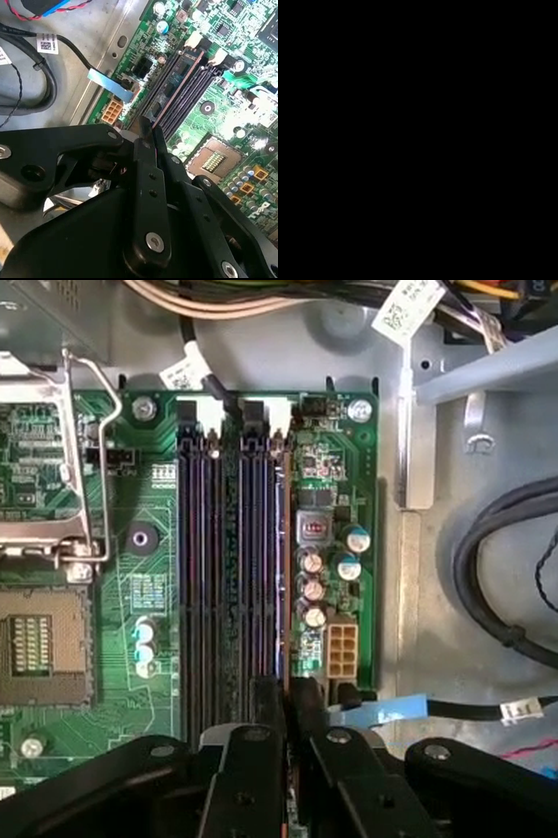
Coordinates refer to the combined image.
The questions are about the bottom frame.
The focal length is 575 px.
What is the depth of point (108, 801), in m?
0.092
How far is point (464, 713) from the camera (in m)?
0.199
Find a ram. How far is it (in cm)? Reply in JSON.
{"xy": [284, 582], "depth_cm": 18.8}
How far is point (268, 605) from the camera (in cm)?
19.1
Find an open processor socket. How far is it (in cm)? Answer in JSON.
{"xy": [32, 647], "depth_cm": 19.6}
